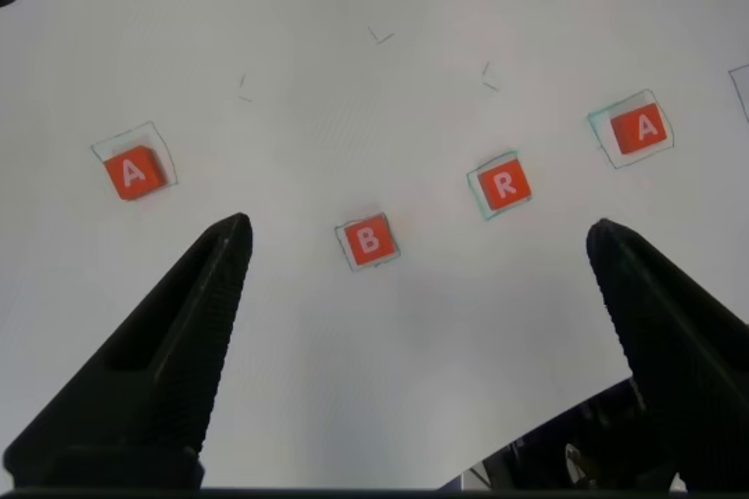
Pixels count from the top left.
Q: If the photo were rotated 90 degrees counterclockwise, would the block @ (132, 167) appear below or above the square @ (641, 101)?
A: below
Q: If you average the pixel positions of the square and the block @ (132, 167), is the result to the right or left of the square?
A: left
